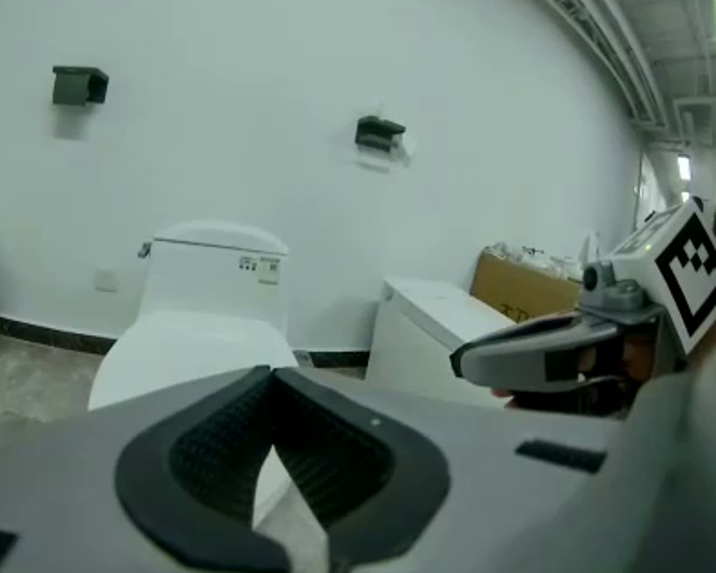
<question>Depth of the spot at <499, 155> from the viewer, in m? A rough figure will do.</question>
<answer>1.42 m</answer>
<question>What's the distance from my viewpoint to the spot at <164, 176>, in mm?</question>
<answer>720 mm</answer>
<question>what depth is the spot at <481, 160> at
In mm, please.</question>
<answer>1362 mm</answer>
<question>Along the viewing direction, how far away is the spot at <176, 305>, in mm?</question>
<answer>587 mm</answer>
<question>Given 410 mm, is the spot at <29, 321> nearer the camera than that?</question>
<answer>no</answer>
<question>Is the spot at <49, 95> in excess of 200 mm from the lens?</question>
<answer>yes</answer>
